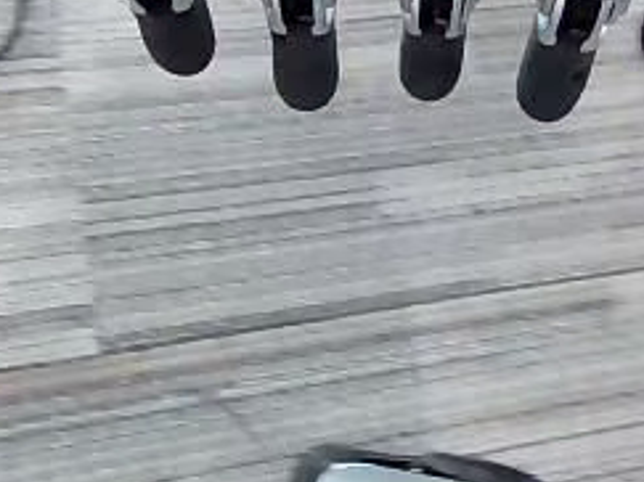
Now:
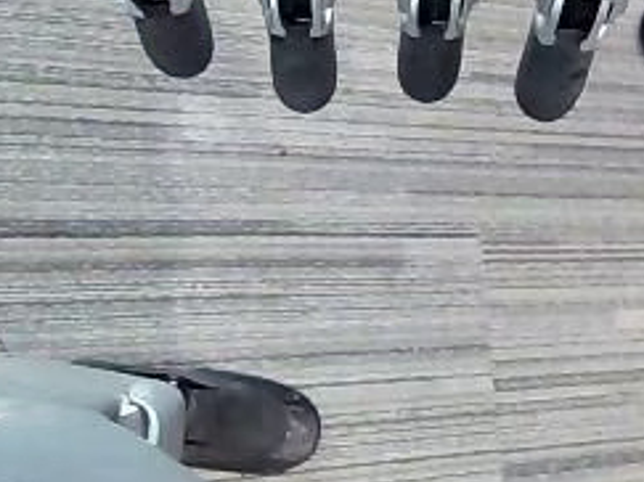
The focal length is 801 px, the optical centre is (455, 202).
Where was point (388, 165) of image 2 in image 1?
[582, 204]
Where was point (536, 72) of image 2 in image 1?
on the gripper
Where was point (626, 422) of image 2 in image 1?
out of view
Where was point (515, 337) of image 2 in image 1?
out of view
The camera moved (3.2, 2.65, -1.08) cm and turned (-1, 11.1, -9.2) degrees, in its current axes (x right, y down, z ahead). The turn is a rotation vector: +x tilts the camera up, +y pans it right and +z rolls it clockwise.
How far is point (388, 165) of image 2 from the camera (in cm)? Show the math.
In image 1: (582, 204)
Lens distortion: small
Corrected for the turn = (582, 204) rotated by (1, -11.1, 9.2) degrees = (426, 198)
Disparity in x = 426 - 388 = 38 px
Pixels from centre = 426 - 455 = -29 px
Depth = (focal length * move right - pixels from centre * move ahead) / disparity = (801 * 3.2 - (-29) * (-1.08)) / 38 = (2563.2 - 31.32) / 38 = 2531.88 / 38 = 66.6 cm
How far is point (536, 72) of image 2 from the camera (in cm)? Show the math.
In image 1: it moves with the camera, so can't triangulate
Estimated depth ≈ 18.9 cm
